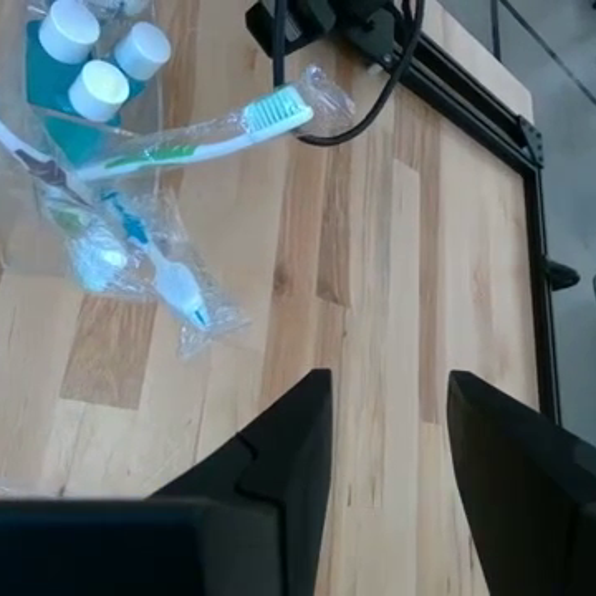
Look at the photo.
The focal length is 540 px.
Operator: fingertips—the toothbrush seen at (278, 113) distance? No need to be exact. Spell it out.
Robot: Six inches.
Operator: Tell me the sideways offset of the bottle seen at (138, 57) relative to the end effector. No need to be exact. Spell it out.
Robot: Left five inches.
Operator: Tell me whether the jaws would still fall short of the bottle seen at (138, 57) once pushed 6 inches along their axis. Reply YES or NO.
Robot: YES.
